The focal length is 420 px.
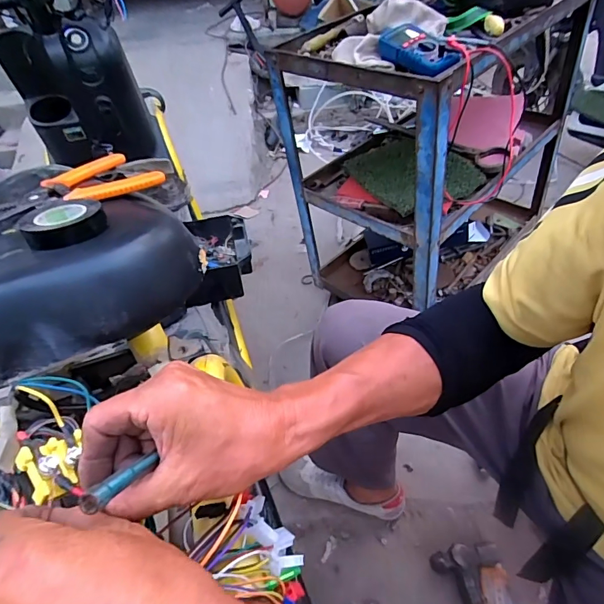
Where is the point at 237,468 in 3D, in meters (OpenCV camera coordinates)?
(-0.039, 0.102, 0.265)

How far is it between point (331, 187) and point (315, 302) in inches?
15.30

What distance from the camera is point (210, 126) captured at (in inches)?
73.62

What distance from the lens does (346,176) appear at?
3.443 ft

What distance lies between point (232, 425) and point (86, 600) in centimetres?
10.9

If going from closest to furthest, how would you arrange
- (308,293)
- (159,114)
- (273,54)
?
(273,54) < (159,114) < (308,293)

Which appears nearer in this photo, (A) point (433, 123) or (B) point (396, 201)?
(A) point (433, 123)

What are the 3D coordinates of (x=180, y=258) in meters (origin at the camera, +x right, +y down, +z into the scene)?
(-0.107, -0.039, 0.387)

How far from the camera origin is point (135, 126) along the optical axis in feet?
2.898

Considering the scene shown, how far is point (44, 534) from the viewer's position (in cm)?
18.6

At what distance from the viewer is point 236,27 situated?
7.299 feet

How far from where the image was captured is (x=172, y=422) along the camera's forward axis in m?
0.254

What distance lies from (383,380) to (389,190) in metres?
0.701

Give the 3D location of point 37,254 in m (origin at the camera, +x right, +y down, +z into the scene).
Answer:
(-0.202, -0.036, 0.344)

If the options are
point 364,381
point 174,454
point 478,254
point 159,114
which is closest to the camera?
point 174,454

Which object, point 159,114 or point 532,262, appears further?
point 159,114

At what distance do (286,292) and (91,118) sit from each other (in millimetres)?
694

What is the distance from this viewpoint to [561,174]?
1632mm

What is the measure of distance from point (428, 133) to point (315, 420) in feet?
1.801

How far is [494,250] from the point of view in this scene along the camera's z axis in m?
1.181

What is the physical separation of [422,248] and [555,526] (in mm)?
517

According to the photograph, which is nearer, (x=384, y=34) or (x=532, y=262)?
(x=532, y=262)

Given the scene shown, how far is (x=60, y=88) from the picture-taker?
80.2 cm
